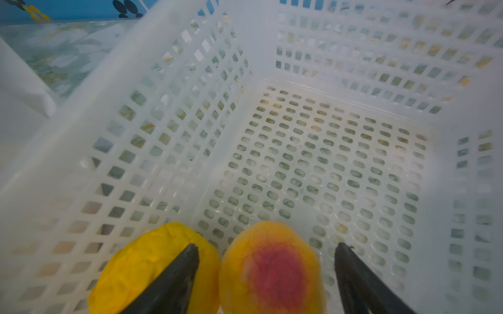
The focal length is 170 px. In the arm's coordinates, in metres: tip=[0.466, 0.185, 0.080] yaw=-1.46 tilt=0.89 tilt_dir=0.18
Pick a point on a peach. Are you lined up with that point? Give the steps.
Peach: pixel (272, 269)
Going straight down, the gripper lands at: (263, 251)
Offset right in the image ≈ 0.004 m
Offset up in the image ≈ -0.007 m
Image right, in the arm's axes = (cos(yaw), sin(yaw)) = (cos(-1.46), sin(-1.46)) = (0.111, -0.994)
Image up, in the arm's axes = (-sin(yaw), cos(yaw)) = (0.994, 0.111)
Move = offset right × image right + offset up × image up = 0.004 × (0.111, -0.994) + (-0.007) × (0.994, 0.111) = (-0.007, -0.005) m
New position = tip + move = (0.466, 0.185) + (-0.007, -0.005) = (0.459, 0.180) m
Distance to move = √((-0.007)² + (-0.005)²) = 0.009 m
Lined up (within 0.02 m)? 0.009 < 0.02, so yes
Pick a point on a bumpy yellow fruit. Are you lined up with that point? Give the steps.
Bumpy yellow fruit: pixel (147, 261)
Going straight down, the gripper lands at: (263, 251)
Offset right in the image ≈ -0.061 m
Offset up in the image ≈ -0.003 m
Image right, in the arm's axes = (cos(yaw), sin(yaw)) = (cos(-1.46), sin(-1.46)) = (0.111, -0.994)
Image up, in the arm's axes = (-sin(yaw), cos(yaw)) = (0.994, 0.111)
Move = offset right × image right + offset up × image up = -0.061 × (0.111, -0.994) + (-0.003) × (0.994, 0.111) = (-0.010, 0.060) m
New position = tip + move = (0.466, 0.185) + (-0.010, 0.060) = (0.456, 0.245) m
Distance to move = √((-0.010)² + 0.060²) = 0.061 m
Lined up (within 0.02 m)? 0.061 ≥ 0.02, so no
